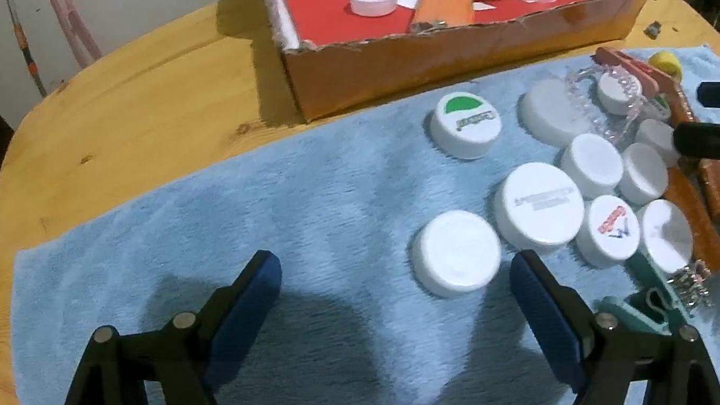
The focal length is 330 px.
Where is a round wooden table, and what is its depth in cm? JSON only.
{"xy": [145, 115], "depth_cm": 17.2}
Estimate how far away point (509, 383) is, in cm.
9.5
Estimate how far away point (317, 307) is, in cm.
11.1
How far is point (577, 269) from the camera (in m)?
0.118
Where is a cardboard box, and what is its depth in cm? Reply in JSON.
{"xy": [447, 58], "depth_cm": 15.3}
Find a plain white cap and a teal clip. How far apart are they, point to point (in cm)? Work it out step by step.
Plain white cap: at (457, 260), depth ≈ 10.9 cm
Teal clip: at (643, 300), depth ≈ 10.0 cm
Gap across the image ≈ 8.9 cm
Depth gap = 10.9 - 10.0 = 0.9 cm
Distance = √(gap across the image² + depth gap²) = √(8.9² + 0.9²) = 8.9 cm
